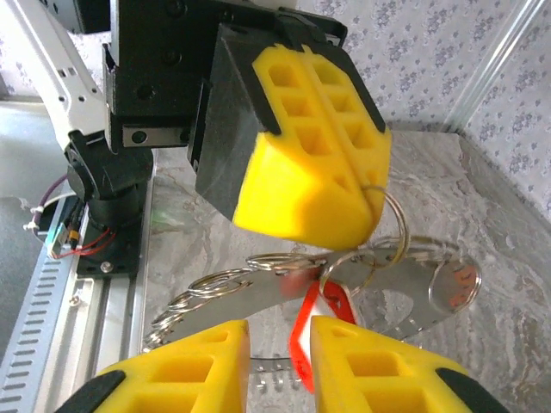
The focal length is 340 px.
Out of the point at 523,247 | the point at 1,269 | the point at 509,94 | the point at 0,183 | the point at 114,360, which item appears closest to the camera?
the point at 114,360

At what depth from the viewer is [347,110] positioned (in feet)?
0.37

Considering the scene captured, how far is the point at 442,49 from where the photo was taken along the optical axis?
0.73 metres

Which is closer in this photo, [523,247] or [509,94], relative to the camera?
[523,247]

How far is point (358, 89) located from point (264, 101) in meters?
0.04

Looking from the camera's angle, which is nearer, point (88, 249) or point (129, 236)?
point (88, 249)

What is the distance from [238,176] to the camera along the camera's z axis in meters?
0.10

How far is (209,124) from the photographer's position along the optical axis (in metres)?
0.11

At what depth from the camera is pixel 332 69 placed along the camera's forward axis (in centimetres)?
11.5

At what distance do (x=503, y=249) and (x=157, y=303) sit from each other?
0.56 metres

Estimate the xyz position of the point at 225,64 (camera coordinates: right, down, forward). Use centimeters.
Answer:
(-1.5, -4.2, 9.9)

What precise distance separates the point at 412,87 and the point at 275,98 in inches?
31.57

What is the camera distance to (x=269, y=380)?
0.37m

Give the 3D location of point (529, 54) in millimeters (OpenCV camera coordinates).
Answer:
(529, -318, 695)

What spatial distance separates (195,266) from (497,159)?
72.4 centimetres

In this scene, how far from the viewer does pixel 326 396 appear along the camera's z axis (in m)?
0.07

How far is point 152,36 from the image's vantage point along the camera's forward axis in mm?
105
